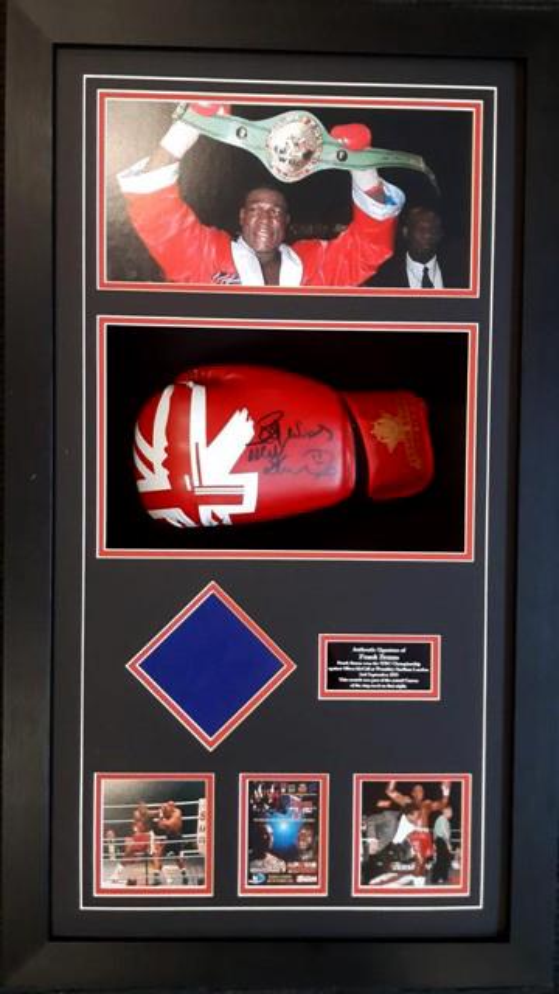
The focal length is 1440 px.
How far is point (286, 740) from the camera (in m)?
1.464
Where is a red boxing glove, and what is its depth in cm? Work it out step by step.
Pixel: (270, 444)
Edge pixels: (134, 451), (429, 438)
Size in pixels = sqrt((429 - 134)**2 + (451 - 438)**2) = 295 px
Physical size ~ 29.5 cm
Depth = focal length * physical size / size in pixels = 1440 * 29.5 / 295 = 144.0 cm
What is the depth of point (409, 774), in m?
1.472
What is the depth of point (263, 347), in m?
1.451
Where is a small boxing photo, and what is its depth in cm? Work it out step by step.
Pixel: (152, 834)
Edge pixels: (142, 895), (165, 774)
Size in pixels = sqrt((165 - 142)**2 + (895 - 774)**2) = 123 px
Physical size ~ 12.5 cm
Depth = focal length * physical size / size in pixels = 1440 * 12.5 / 123 = 146.3 cm
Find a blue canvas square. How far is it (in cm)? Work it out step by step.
Pixel: (211, 663)
Edge pixels: (163, 691), (258, 637)
Size in pixels = sqrt((258 - 163)**2 + (691 - 637)**2) = 109 px
Physical size ~ 11.1 cm
Depth = focal length * physical size / size in pixels = 1440 * 11.1 / 109 = 146.6 cm
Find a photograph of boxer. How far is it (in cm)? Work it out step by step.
Pixel: (270, 191)
Edge pixels: (100, 194), (469, 182)
Size in pixels = sqrt((469 - 100)**2 + (194 - 182)**2) = 369 px
Physical size ~ 36.9 cm
Depth = focal length * physical size / size in pixels = 1440 * 36.9 / 369 = 144.0 cm
